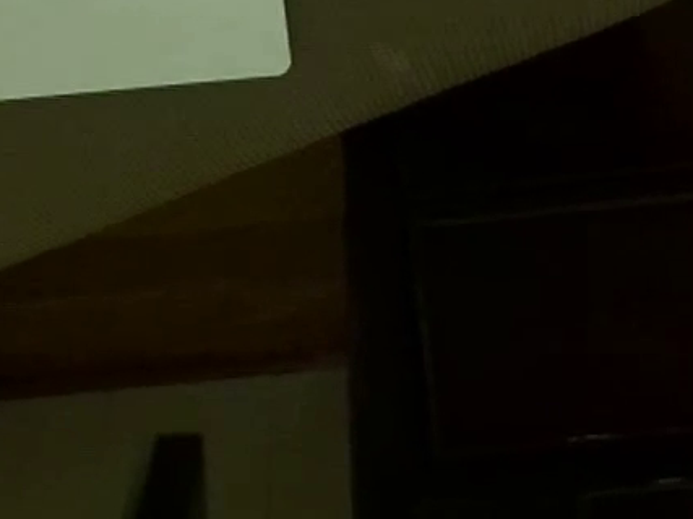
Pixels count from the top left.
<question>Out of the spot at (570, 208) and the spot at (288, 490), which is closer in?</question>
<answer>That's the spot at (570, 208).</answer>
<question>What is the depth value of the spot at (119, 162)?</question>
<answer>19.6 inches, roughly.</answer>
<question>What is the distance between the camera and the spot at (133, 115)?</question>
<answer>The camera is 18.9 inches from the spot at (133, 115).</answer>
